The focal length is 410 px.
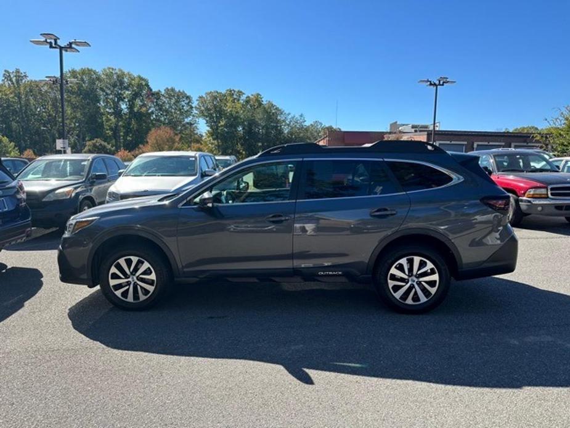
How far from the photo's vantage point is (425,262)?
14.4 feet

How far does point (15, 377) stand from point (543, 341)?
15.2 ft

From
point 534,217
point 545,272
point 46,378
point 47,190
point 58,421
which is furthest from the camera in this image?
point 534,217

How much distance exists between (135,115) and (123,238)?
76.0m

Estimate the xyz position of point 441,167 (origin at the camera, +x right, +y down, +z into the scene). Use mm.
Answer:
(1732, -515, 4535)

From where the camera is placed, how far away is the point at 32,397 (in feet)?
9.87

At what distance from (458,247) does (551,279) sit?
7.85 feet

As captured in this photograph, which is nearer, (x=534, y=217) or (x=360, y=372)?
(x=360, y=372)

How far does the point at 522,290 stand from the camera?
528cm

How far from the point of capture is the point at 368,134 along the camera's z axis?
5634cm

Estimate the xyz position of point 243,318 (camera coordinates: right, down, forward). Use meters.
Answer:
(-0.45, 1.13, 4.45)

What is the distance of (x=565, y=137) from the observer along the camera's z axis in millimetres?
24406

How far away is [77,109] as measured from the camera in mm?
70500

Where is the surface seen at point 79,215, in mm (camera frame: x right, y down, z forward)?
(-2368, 18, 4715)

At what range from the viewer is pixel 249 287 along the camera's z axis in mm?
5504

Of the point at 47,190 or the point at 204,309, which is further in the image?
the point at 47,190

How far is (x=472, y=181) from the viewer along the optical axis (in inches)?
177

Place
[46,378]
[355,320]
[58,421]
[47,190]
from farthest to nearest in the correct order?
1. [47,190]
2. [355,320]
3. [46,378]
4. [58,421]

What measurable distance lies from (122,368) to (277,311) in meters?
1.78

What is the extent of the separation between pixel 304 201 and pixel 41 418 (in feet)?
9.55

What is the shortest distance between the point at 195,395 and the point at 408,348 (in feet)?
6.31

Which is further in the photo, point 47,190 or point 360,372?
point 47,190

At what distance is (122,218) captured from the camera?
175 inches
